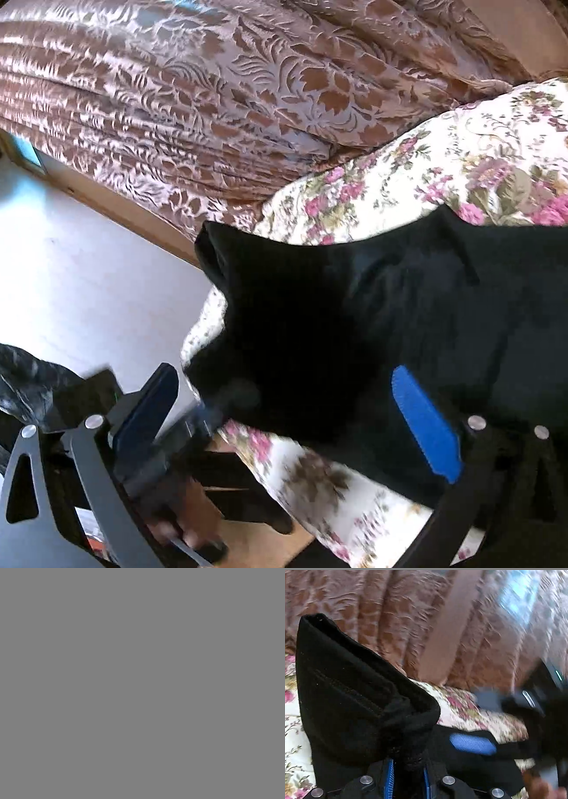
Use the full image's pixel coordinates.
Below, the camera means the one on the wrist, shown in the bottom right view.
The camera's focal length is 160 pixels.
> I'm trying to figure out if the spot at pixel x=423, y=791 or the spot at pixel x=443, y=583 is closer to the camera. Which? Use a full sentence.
Measured from the camera, the closer of the spot at pixel x=423, y=791 and the spot at pixel x=443, y=583 is the spot at pixel x=423, y=791.
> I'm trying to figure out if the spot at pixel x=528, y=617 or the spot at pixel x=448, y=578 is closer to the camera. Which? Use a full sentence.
Measured from the camera, the closer of the spot at pixel x=528, y=617 and the spot at pixel x=448, y=578 is the spot at pixel x=448, y=578.
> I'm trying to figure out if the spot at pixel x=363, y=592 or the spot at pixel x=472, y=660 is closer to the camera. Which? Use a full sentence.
Measured from the camera, the closer of the spot at pixel x=363, y=592 and the spot at pixel x=472, y=660 is the spot at pixel x=363, y=592.
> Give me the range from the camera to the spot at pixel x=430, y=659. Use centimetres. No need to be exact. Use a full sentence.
The distance from the camera to the spot at pixel x=430, y=659 is 59 centimetres.
